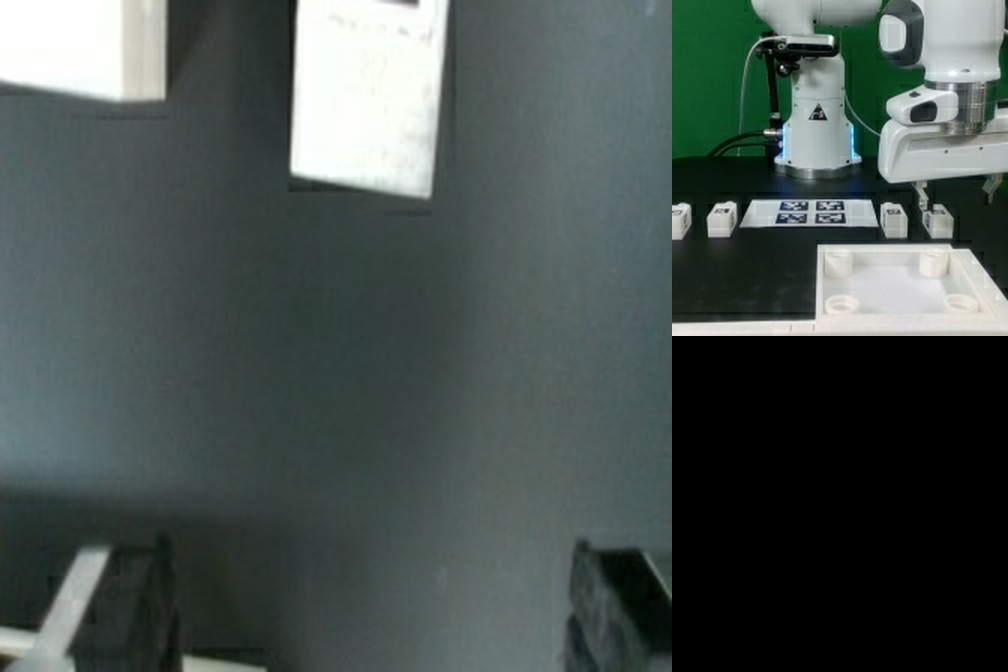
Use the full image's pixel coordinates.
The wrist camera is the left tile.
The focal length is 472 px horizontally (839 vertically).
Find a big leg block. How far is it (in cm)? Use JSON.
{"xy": [370, 97], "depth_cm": 9.7}
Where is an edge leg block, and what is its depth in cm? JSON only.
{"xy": [76, 46], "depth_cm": 9.3}
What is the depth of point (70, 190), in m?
0.127
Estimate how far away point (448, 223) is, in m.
0.134
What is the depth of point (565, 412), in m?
0.145
